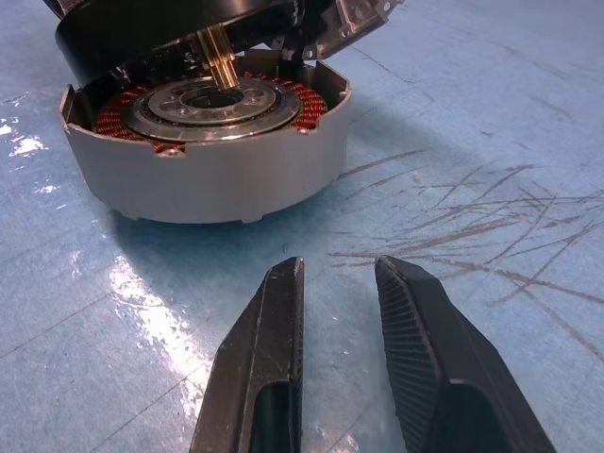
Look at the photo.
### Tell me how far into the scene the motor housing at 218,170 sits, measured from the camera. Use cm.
9.5 centimetres

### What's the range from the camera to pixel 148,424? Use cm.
9.2 centimetres

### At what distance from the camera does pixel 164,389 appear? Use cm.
9.7 centimetres

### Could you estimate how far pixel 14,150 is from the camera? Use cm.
16.0 centimetres

